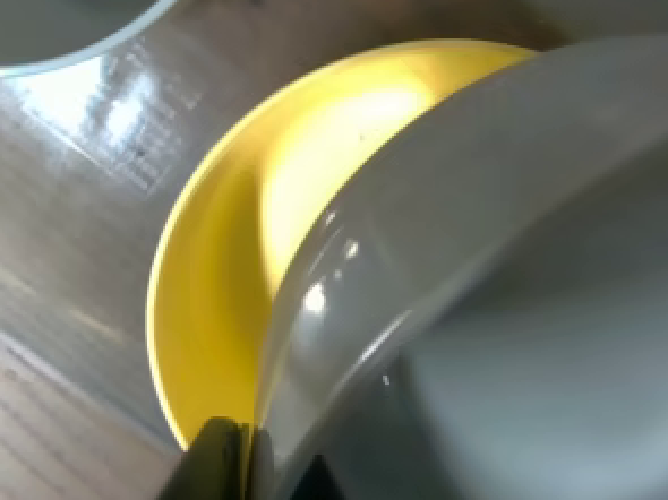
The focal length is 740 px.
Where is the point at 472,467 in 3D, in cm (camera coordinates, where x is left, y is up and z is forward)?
(-2.5, -4.0, 14.2)

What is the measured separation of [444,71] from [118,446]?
14.1cm

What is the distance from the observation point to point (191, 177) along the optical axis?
0.194m

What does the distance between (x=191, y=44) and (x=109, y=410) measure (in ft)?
0.354

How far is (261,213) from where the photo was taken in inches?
7.68

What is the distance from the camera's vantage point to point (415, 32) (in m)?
0.191

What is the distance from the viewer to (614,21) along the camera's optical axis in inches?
7.71

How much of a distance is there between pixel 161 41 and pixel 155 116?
1.9 centimetres

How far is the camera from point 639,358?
0.458 feet

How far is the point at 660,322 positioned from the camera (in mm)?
138

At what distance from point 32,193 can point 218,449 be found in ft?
0.439

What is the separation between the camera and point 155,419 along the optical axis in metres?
0.214

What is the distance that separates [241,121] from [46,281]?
7.3cm

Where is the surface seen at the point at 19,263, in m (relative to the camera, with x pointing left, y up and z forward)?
(0.087, -0.004, 0.196)

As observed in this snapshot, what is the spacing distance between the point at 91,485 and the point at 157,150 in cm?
10.5

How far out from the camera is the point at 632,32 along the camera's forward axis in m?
0.197

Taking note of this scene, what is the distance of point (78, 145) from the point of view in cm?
18.8

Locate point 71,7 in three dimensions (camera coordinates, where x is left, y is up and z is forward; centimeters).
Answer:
(6.7, 6.2, 17.7)
